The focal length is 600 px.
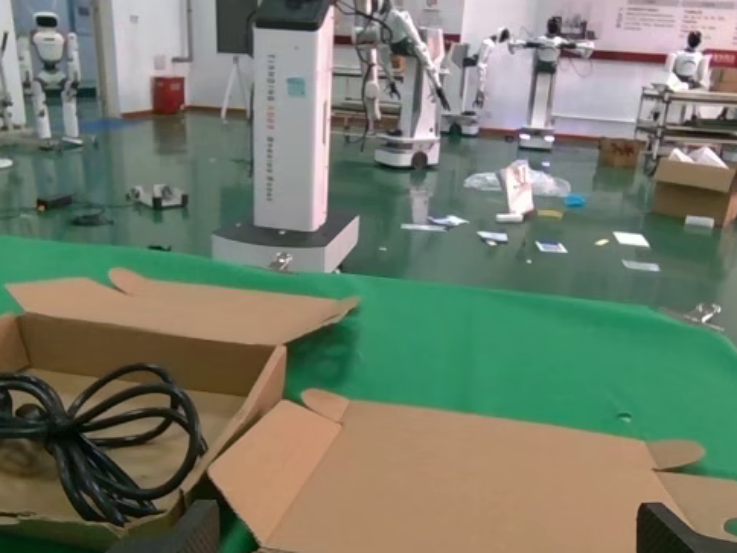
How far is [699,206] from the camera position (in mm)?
4429

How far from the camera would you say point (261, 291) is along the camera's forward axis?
2.374 feet

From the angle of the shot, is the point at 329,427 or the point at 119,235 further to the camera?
the point at 119,235

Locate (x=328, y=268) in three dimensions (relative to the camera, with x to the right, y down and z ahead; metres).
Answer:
(-0.171, -0.033, 2.567)

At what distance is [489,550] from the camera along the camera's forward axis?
1.011ft

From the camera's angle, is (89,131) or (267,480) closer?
(267,480)

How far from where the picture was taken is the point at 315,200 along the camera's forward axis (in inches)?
104.76

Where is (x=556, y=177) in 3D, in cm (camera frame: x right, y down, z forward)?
(176.2, -92.8, 553.3)

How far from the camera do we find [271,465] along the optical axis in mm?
362

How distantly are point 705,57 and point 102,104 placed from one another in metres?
6.296

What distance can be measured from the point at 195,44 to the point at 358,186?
3.726 m

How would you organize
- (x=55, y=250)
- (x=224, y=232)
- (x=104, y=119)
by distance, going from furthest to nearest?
(x=104, y=119)
(x=224, y=232)
(x=55, y=250)

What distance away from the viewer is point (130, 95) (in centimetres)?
686.5

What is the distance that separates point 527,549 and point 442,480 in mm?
79

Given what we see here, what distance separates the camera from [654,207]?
468.6 centimetres

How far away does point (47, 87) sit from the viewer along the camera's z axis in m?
5.690

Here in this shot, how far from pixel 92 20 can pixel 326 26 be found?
5.204 meters
